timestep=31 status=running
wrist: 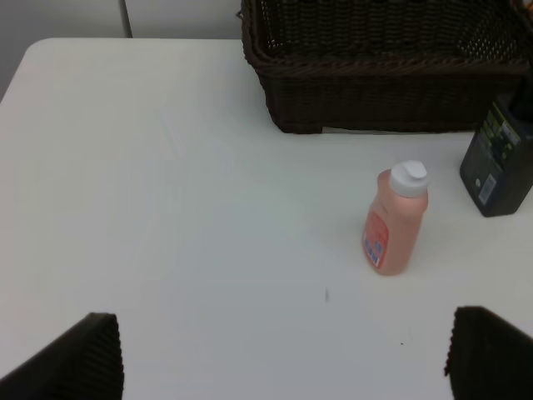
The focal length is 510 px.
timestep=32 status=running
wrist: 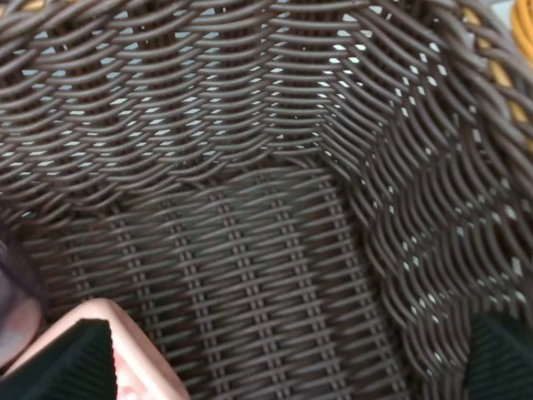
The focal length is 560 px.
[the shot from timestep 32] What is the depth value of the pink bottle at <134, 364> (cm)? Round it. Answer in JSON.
{"answer_cm": 19}

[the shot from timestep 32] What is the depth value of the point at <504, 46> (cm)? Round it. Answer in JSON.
{"answer_cm": 15}

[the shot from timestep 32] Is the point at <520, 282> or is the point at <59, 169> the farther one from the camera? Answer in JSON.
{"answer": "point at <59, 169>"}

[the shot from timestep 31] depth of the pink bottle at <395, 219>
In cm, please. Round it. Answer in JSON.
{"answer_cm": 39}

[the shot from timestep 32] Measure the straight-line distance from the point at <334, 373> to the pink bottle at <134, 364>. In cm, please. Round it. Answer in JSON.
{"answer_cm": 8}

